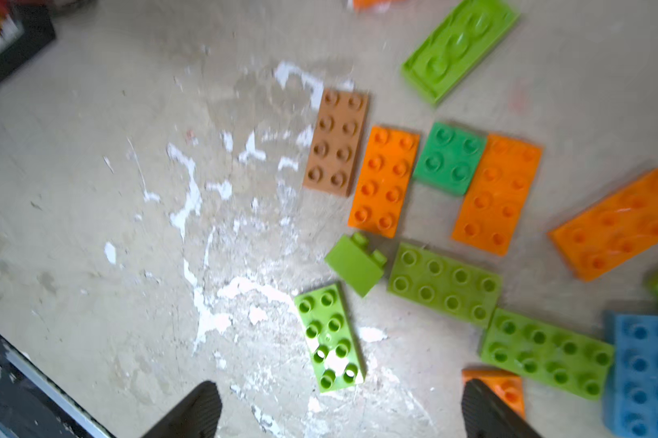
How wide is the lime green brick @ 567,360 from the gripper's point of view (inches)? 1.2 inches
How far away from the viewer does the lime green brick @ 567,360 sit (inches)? 6.1 inches
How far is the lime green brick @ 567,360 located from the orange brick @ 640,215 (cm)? 8.3 centimeters
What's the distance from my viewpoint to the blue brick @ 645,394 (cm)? 14.7 centimeters
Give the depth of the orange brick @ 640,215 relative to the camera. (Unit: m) 0.147 meters
